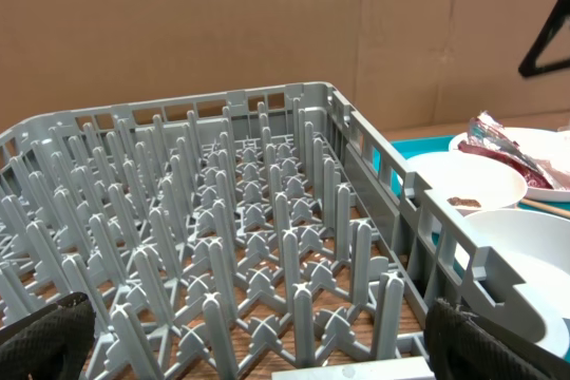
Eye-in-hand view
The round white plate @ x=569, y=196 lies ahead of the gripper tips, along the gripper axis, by 10 inches.
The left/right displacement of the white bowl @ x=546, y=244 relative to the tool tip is 10 inches right.
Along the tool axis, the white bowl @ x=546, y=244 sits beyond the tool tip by 7 inches.
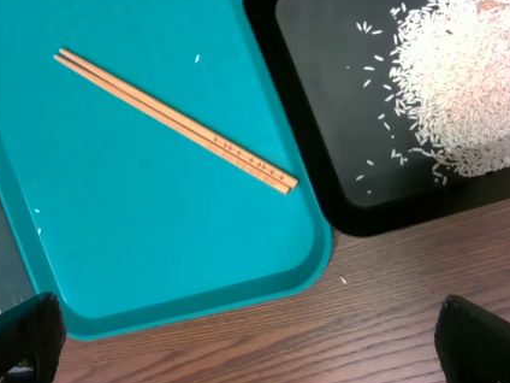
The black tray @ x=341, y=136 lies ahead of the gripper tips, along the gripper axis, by 8 inches.
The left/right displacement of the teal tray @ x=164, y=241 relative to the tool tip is 3 inches left.
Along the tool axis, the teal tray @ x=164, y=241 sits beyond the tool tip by 8 inches.
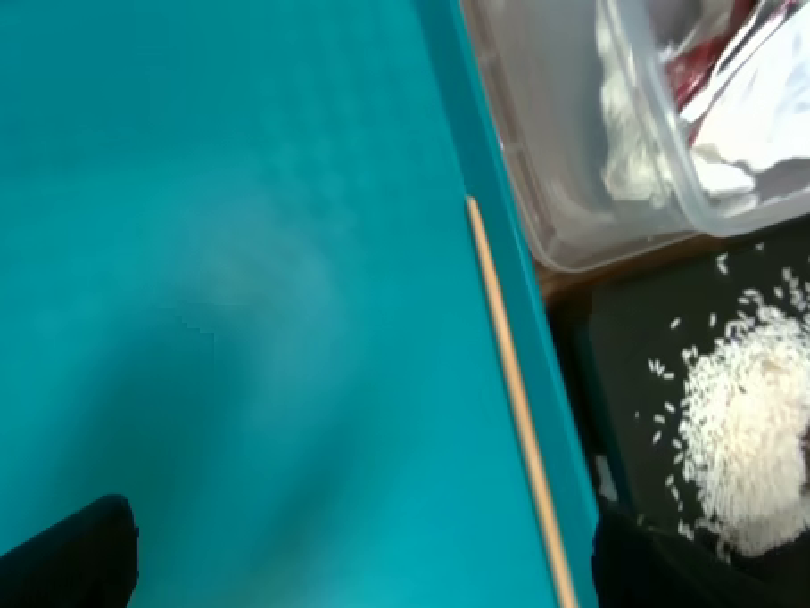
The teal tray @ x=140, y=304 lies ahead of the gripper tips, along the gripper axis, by 6 inches.
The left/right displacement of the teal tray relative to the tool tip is 4 inches left.
